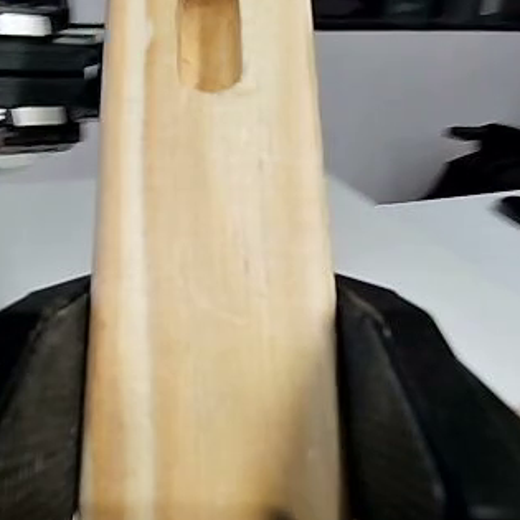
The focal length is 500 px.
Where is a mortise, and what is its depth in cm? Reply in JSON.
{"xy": [207, 12], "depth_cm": 9.8}
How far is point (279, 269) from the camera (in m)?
0.082
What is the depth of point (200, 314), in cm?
8.1
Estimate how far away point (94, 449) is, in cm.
7.4
